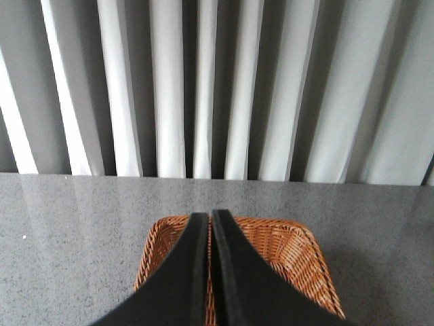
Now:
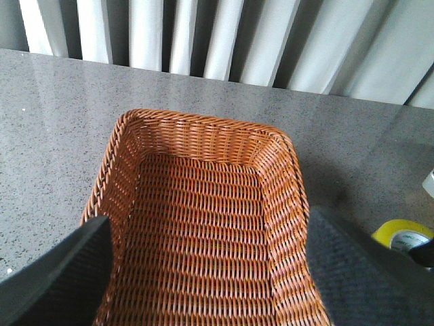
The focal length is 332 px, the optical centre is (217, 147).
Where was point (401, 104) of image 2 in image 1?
[418, 185]
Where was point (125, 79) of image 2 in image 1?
[155, 189]
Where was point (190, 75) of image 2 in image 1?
[212, 178]
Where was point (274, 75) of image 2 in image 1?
[289, 170]
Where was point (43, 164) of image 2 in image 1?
[85, 277]
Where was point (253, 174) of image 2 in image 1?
[281, 269]
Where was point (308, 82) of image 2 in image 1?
[323, 173]
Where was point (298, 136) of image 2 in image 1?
[321, 226]
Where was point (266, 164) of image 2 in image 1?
[293, 258]
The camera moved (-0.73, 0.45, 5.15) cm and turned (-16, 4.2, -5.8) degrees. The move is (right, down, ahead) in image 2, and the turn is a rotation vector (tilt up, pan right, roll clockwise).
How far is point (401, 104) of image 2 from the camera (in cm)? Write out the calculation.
In image 1: (418, 185)
Lens distortion: small
With the camera's turn undone = (418, 185) rotated by (16, -4.2, 5.8) degrees = (386, 110)
Disparity in x = 386 - 401 = -15 px
Pixels from centre = 386 - 217 = 169 px
Depth = (focal length * move right - pixels from centre * move ahead) / disparity = (332 * (-0.73) - 169 * 5.15) / (-15) = (-242.36 - 870.35) / (-15) = -1112.71 / (-15) = 74.2 cm
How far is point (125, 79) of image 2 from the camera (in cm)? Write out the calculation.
In image 1: (155, 189)
Lens distortion: small
With the camera's turn undone = (155, 189) rotated by (16, -4.2, 5.8) degrees = (130, 88)
Disparity in y = 88 - 79 = 9 px, too small to triangulate
Depth ~ 61.8 cm
